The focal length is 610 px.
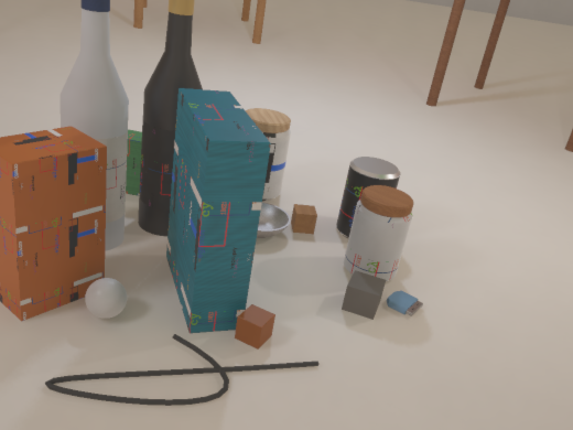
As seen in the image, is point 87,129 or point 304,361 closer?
point 304,361

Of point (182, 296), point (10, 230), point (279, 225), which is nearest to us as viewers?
point (10, 230)

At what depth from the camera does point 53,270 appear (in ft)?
2.082

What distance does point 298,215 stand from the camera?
88.8 cm

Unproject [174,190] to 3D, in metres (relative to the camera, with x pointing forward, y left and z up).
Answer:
(0.722, 0.131, 0.029)

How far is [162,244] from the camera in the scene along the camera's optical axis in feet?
2.664

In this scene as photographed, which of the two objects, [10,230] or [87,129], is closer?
[10,230]

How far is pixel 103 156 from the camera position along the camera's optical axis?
24.61 inches

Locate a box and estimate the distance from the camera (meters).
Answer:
[43, 217], 0.600 meters

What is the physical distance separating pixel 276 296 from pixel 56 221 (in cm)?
26.9

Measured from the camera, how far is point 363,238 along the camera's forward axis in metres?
0.782

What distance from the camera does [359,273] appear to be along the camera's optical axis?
75.5 centimetres

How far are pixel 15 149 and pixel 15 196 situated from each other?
0.047 metres

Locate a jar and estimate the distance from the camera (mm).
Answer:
(379, 232), 768 mm

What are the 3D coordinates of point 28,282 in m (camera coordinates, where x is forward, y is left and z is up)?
(0.616, 0.259, -0.068)

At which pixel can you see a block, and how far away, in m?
[255, 326], 0.639 m

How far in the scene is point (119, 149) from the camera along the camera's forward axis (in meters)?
0.729

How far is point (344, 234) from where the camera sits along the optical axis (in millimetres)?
907

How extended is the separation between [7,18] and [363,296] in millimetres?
1553

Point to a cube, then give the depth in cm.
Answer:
(303, 218), 89.1 cm

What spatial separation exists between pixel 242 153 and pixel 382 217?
0.255m
